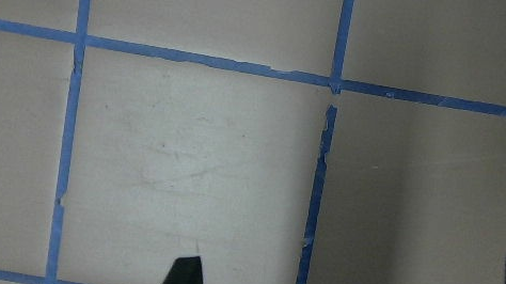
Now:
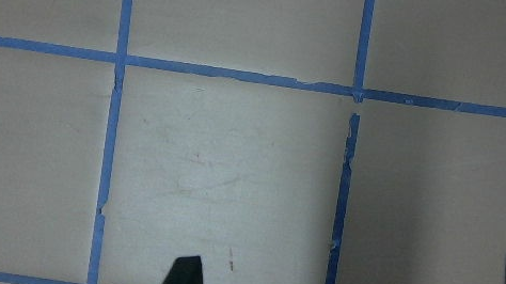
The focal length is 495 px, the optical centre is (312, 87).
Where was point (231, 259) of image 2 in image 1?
[197, 255]
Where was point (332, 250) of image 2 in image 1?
[304, 248]
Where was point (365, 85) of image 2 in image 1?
[344, 76]
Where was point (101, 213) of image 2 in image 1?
[60, 203]
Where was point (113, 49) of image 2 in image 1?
[72, 28]
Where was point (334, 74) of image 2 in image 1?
[311, 62]
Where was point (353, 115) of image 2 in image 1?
[330, 108]
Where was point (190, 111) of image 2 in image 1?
[155, 98]
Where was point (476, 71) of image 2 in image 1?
[463, 63]
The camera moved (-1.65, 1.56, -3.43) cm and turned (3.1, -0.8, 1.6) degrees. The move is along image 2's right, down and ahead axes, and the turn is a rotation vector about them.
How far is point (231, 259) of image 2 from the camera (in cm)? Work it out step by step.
Match in image 1: (197, 255)
Lens distortion: small
Without the rotation = (197, 255) rotated by (-3.1, 0.8, -1.6) degrees = (207, 288)
Shift in y = 288 − 259 = 29 px
Pixels from centre = 288 − 87 = 201 px
Depth = (focal length × move down − pixels from centre × move ahead) ÷ shift = (495 × 1.56 − 201 × (-3.43)) ÷ 29 = (772.2 − (-689.43)) ÷ 29 = 1461.63 ÷ 29 = 50.4 cm
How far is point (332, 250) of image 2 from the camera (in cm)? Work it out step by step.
Match in image 1: (304, 248)
Lens distortion: small
Without the rotation = (304, 248) rotated by (-3.1, 0.8, -1.6) degrees = (316, 278)
Shift in y = 278 − 250 = 28 px
Pixels from centre = 278 − 87 = 191 px
Depth = (focal length × move down − pixels from centre × move ahead) ÷ shift = (495 × 1.56 − 191 × (-3.43)) ÷ 28 = (772.2 − (-655.13)) ÷ 28 = 1427.33 ÷ 28 = 51.0 cm
